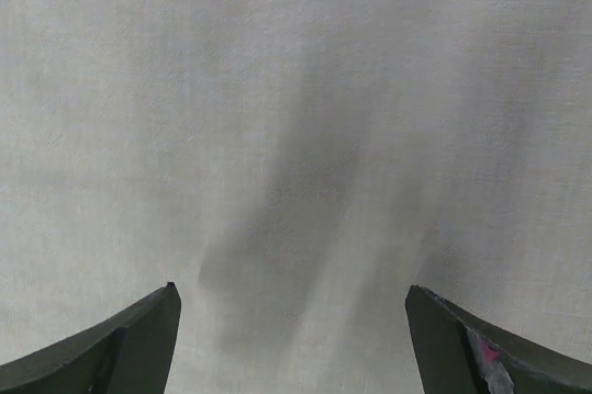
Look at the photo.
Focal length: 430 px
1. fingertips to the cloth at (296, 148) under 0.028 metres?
No
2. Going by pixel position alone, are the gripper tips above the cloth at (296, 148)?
No
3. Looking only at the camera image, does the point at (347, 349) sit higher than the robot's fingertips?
No
